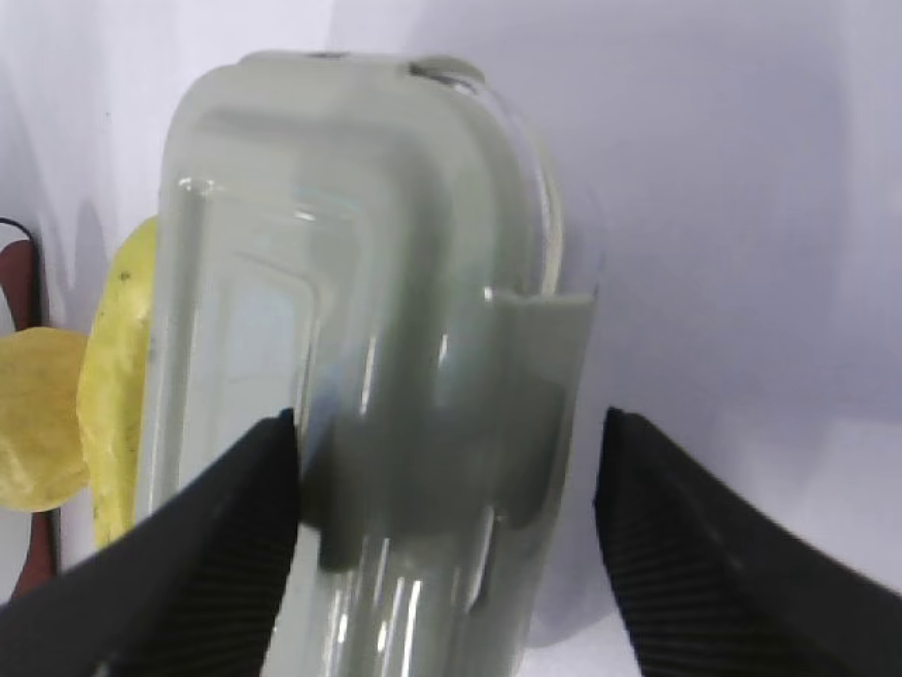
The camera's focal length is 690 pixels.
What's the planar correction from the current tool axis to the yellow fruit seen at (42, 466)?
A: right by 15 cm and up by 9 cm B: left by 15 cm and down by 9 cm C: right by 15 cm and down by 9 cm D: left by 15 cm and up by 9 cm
B
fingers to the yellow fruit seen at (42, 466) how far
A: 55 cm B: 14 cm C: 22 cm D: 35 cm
C
